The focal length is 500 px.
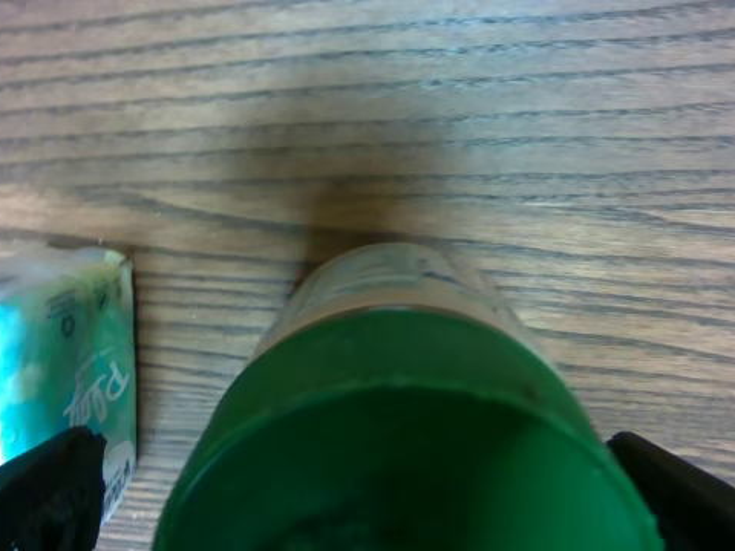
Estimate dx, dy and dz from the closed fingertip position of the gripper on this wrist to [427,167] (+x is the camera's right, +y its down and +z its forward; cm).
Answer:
(1.7, -6.3, 3.6)

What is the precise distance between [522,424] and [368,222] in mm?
87

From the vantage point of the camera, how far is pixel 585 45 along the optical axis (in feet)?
0.400

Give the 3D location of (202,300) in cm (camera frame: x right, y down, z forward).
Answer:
(-4.7, 0.7, 14.2)

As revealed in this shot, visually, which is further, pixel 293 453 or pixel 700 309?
pixel 700 309

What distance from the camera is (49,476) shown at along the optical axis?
0.079m

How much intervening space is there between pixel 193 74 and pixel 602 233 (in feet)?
0.379

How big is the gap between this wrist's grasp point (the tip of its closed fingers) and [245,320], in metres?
0.063

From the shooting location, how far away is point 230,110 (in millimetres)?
129

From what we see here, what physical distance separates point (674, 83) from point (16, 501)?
0.525ft

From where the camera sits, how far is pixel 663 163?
128mm

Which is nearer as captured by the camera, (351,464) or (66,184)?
(351,464)

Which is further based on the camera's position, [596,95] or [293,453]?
[596,95]

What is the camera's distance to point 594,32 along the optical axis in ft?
0.398

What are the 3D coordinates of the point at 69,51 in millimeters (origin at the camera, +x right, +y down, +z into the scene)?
(-77, -58, 127)

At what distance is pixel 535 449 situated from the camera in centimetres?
5.6

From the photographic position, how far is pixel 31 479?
0.075 meters

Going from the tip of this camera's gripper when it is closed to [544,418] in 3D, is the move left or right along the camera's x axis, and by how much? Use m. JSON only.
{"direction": "right", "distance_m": 0.020}

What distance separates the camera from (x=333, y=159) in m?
0.131

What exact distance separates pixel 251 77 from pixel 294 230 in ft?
0.134

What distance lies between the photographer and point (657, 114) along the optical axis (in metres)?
0.125

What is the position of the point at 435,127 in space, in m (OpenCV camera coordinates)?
(0.018, -0.038, 0.128)

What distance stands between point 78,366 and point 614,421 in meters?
0.145

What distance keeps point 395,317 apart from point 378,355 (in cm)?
1.2

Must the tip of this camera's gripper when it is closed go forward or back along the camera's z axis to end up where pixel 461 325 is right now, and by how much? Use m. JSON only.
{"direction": "back", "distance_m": 0.024}
